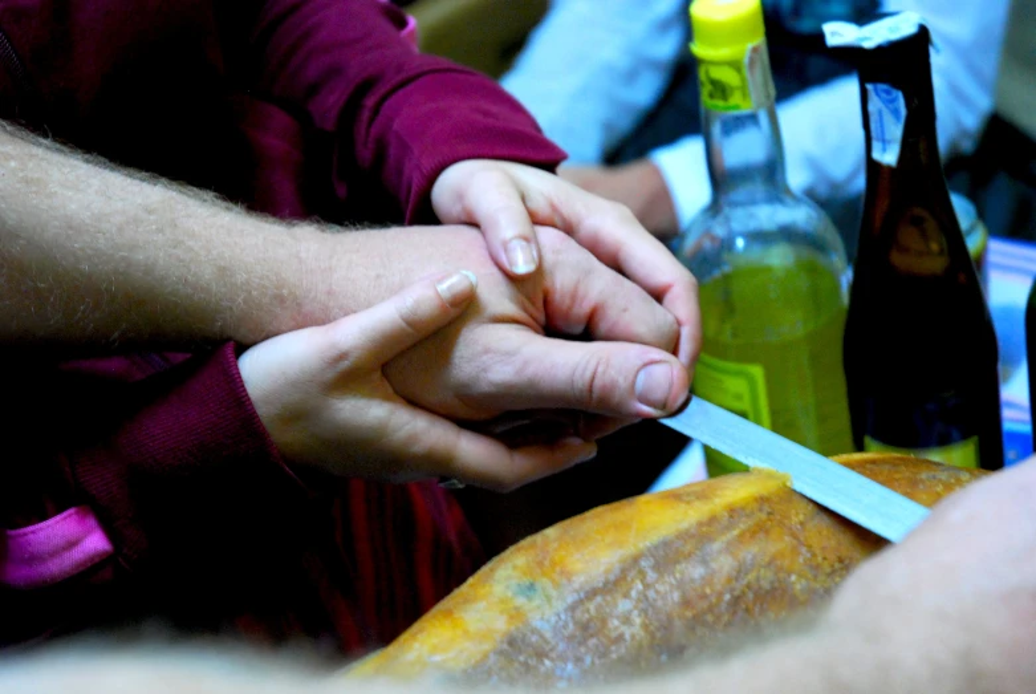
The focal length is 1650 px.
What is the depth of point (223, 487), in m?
0.739
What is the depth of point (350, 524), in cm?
84.1
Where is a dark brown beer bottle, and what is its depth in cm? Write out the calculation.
Location: (913, 272)
Endpoints: (881, 21), (937, 459)
Span in pixels = √((937 − 881)² + (459 − 21)²) = 442 px
True span ≈ 23.0 cm
Distance from the camera = focal length × true span ÷ span in pixels = 1650 × 23.0 ÷ 442 = 85.9 cm
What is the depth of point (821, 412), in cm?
88.5
